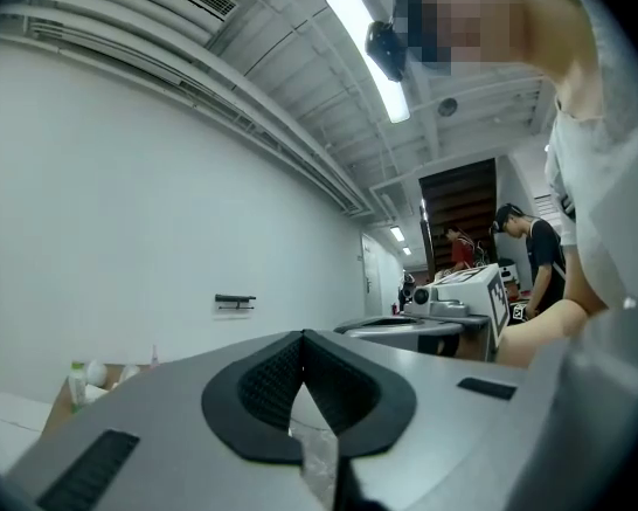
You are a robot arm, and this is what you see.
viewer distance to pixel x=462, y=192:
225.3 centimeters.
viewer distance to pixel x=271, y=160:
166.1 centimeters.
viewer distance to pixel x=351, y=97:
129.7 centimeters.
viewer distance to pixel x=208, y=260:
102.6 centimeters.
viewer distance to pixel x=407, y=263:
513.9 centimeters.
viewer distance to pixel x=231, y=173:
125.3 centimeters.
